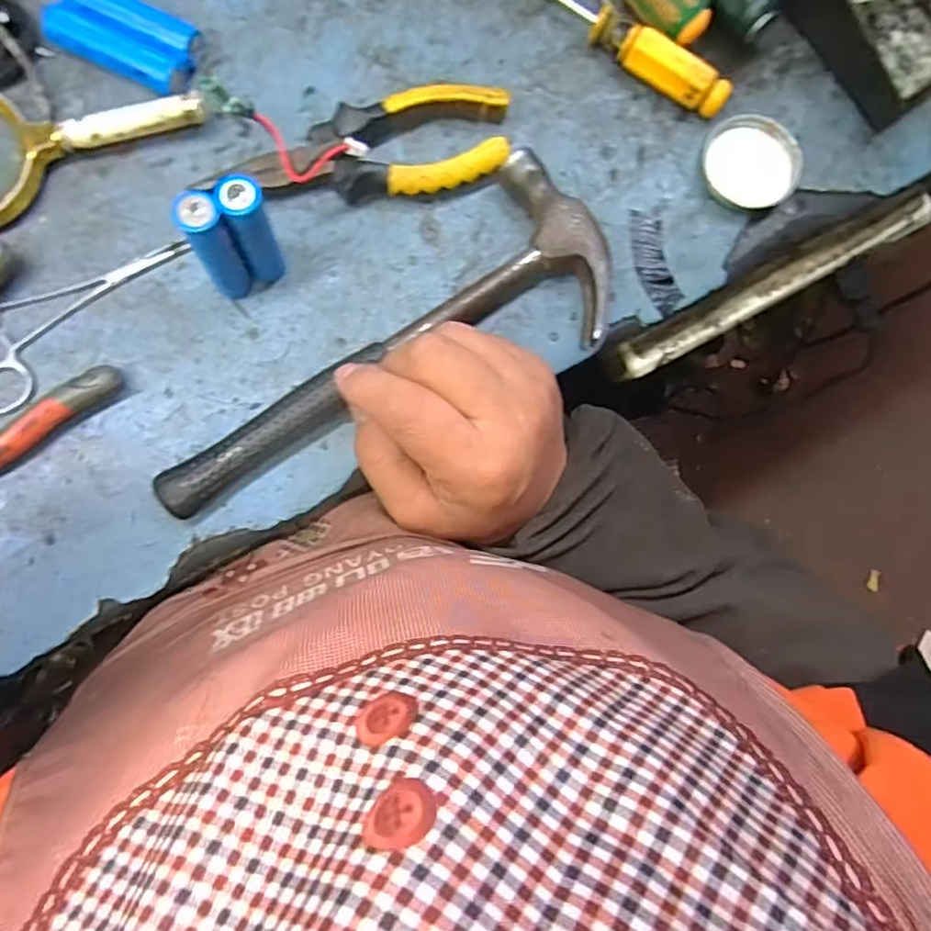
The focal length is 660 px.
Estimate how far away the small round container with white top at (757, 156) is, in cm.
35.5
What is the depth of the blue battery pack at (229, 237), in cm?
30.5
